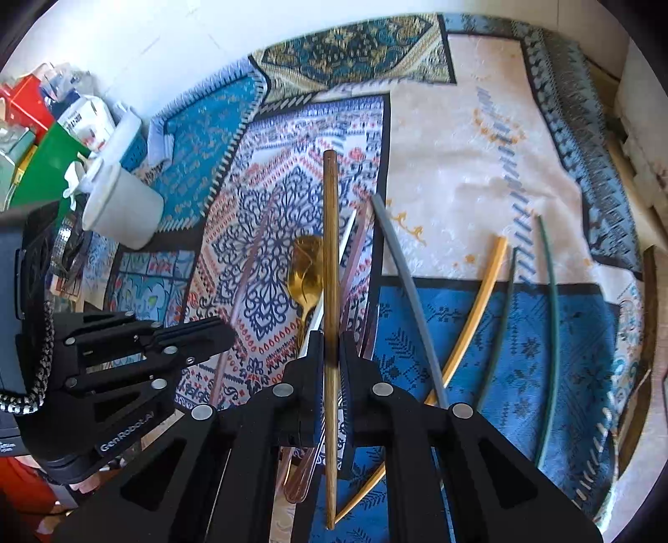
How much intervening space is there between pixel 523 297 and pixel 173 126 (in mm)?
546

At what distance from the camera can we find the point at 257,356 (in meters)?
0.176

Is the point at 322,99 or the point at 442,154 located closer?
the point at 442,154

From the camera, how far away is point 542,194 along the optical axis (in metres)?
0.133

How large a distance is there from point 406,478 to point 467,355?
4.34 inches

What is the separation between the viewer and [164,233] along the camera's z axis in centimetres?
26.3

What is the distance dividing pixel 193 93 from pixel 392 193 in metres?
0.366

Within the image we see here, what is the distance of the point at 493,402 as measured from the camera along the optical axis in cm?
11.6

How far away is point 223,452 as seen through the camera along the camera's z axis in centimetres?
6.0

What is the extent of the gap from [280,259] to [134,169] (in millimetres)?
402

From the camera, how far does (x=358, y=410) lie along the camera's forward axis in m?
0.071

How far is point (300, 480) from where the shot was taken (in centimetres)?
13.8

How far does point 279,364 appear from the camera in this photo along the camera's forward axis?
169 millimetres

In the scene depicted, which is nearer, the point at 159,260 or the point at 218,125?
the point at 159,260

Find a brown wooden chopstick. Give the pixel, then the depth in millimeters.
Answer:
(331, 234), 123 millimeters

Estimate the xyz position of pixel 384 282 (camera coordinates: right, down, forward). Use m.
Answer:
(0.036, 0.004, 0.161)

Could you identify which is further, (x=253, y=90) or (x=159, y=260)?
(x=253, y=90)

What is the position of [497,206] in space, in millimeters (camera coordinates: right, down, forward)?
(118, -48, 146)
